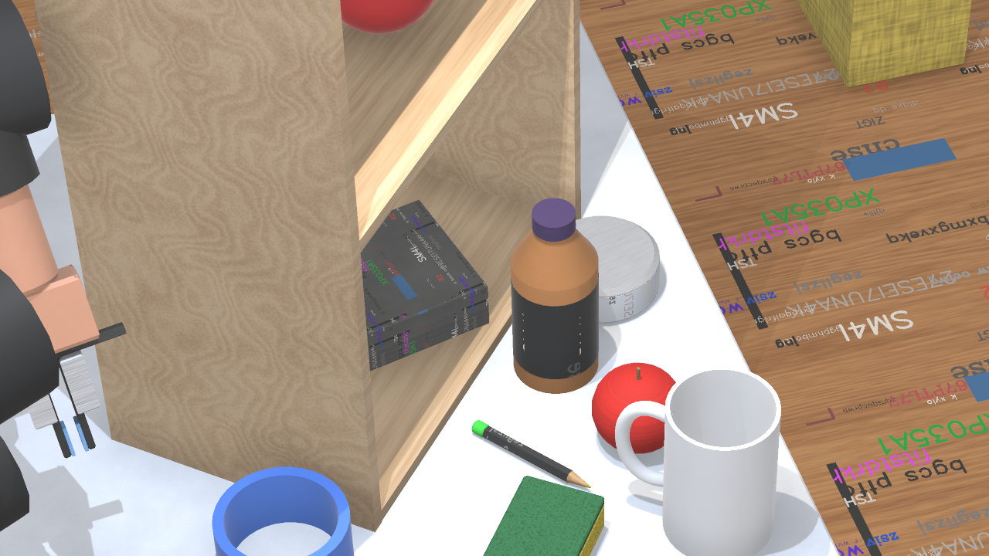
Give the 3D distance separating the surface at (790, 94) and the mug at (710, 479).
about 1.46 m
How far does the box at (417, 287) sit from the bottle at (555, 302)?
about 0.12 m
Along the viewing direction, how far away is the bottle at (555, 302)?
about 1.97 m
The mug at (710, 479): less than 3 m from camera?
yes
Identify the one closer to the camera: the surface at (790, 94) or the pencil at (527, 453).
the pencil at (527, 453)
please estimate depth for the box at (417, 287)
about 2.04 m
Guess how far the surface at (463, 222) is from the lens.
about 2.14 m
